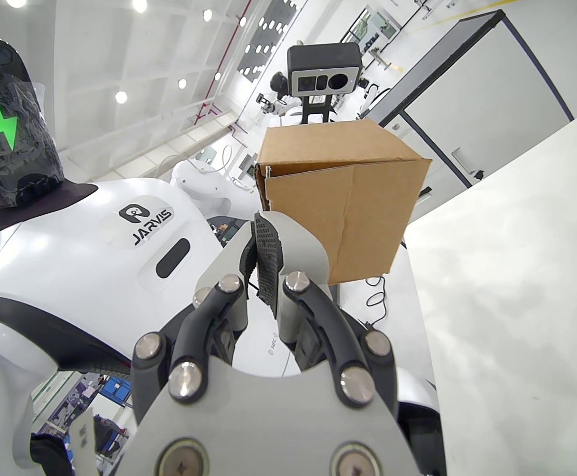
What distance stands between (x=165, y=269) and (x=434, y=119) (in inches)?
37.59

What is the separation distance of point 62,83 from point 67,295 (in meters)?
4.90

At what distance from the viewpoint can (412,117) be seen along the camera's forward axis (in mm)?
802

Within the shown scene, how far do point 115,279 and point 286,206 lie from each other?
0.23 m

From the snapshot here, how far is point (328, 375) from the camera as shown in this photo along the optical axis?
6.2 cm

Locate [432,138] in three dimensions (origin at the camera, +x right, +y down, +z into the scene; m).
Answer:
(0.524, -0.363, 0.832)

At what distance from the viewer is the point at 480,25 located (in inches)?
24.08

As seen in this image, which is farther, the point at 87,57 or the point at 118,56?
the point at 118,56

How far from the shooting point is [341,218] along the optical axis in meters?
0.15

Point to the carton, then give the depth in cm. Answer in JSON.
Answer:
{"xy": [352, 207], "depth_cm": 14.9}

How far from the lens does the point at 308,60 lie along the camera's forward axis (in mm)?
182

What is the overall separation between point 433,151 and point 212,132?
21.596 ft

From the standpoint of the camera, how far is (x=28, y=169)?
0.907 ft

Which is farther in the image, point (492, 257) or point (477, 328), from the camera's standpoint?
point (492, 257)

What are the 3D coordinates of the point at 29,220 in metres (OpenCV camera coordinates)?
(-0.338, -0.022, 0.261)

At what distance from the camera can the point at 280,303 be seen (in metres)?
0.09

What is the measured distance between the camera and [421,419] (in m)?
0.74

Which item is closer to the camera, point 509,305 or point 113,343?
point 113,343
